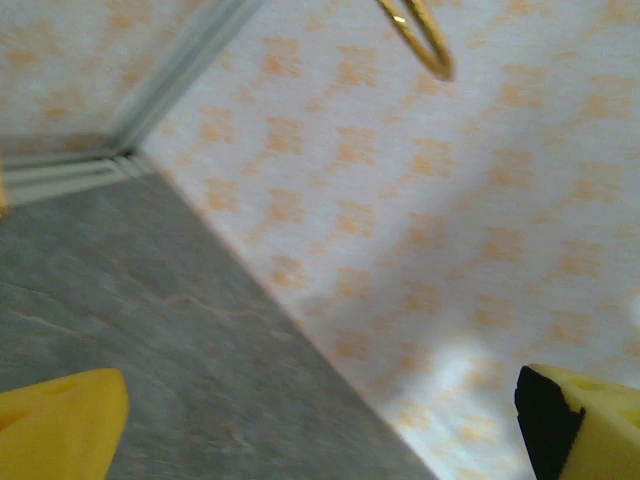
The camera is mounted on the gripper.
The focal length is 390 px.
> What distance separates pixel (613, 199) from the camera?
0.454 m.
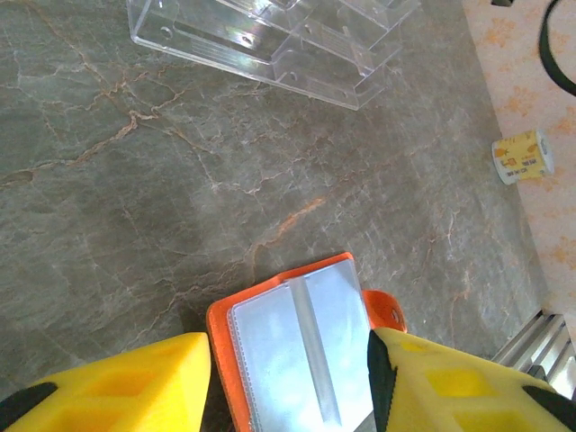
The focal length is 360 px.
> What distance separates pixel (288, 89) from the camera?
0.258 m.
